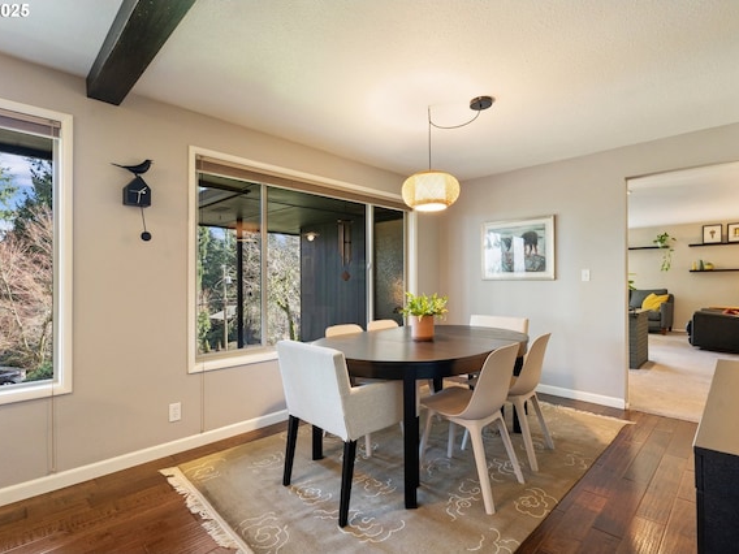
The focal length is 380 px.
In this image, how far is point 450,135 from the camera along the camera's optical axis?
10.1ft

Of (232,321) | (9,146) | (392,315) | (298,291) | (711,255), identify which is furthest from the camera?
(711,255)

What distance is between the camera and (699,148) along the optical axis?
9.53ft

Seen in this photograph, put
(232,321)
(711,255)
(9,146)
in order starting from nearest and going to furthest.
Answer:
(9,146), (232,321), (711,255)

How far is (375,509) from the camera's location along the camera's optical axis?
1.89 metres

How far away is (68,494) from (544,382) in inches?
151

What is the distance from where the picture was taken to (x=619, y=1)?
157 centimetres

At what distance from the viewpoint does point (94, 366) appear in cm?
230

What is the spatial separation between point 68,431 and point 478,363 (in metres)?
2.34

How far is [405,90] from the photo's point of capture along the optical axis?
2.35 m

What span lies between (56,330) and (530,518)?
274 cm

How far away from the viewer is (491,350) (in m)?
2.11

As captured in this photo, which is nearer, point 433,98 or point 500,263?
point 433,98

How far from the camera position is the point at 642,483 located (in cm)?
204

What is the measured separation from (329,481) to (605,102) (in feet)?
9.79

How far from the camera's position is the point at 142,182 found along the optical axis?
7.94 feet

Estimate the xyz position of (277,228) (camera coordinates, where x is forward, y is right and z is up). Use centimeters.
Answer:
(335, -80, 43)

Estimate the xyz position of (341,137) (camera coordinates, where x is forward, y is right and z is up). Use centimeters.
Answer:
(315, -23, 117)

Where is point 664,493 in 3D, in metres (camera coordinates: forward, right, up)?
(1.93, 1.57, -1.16)

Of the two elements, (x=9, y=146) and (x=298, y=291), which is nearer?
(x=9, y=146)

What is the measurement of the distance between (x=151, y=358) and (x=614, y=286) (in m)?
3.78

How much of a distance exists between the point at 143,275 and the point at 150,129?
95cm

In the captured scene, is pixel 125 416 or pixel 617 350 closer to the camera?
pixel 125 416
